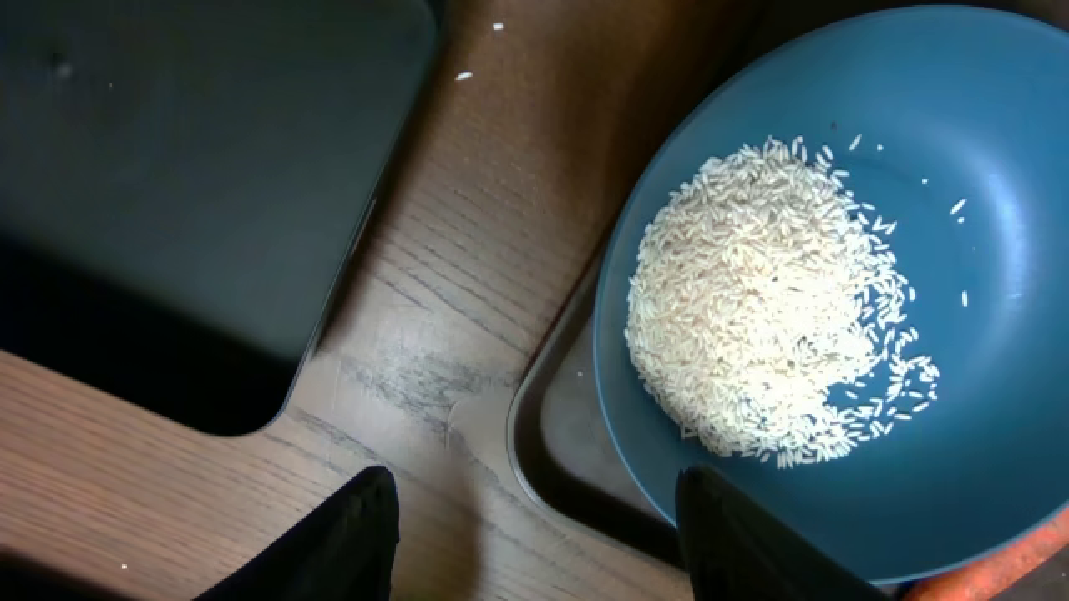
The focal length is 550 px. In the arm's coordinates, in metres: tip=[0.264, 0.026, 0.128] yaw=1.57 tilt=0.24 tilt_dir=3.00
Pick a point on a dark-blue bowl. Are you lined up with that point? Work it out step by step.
Dark-blue bowl: at (941, 77)
Spot straight below the gripper: (526, 310)
Gap right in the image ≈ 0.142 m
Gap up in the image ≈ 0.090 m
Image right, in the arm's axes = (cos(yaw), sin(yaw)) = (cos(1.57), sin(1.57)) = (0.001, 1.000)
Image up, in the arm's axes = (-sin(yaw), cos(yaw)) = (-1.000, 0.001)
Move = gap right * image right + gap up * image up = 0.142 * (0.001, 1.000) + 0.090 * (-1.000, 0.001) = (-0.090, 0.142) m
Goal = tip + move = (0.264, 0.026) + (-0.090, 0.142) = (0.174, 0.168) m
Length of the move = sqrt((-0.090)^2 + 0.142^2) = 0.168 m
Lined up (within 0.02 m)? 0.168 >= 0.02, so no
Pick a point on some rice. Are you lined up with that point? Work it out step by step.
Rice: at (762, 276)
Spot straight below the gripper: (526, 310)
Gap right in the image ≈ 0.093 m
Gap up in the image ≈ 0.018 m
Image right, in the arm's axes = (cos(yaw), sin(yaw)) = (cos(1.57), sin(1.57)) = (0.001, 1.000)
Image up, in the arm's axes = (-sin(yaw), cos(yaw)) = (-1.000, 0.001)
Move = gap right * image right + gap up * image up = 0.093 * (0.001, 1.000) + 0.018 * (-1.000, 0.001) = (-0.018, 0.093) m
Goal = tip + move = (0.264, 0.026) + (-0.018, 0.093) = (0.246, 0.119) m
Length of the move = sqrt((-0.018)^2 + 0.093^2) = 0.095 m
Lined up (within 0.02 m)? 0.095 >= 0.02, so no
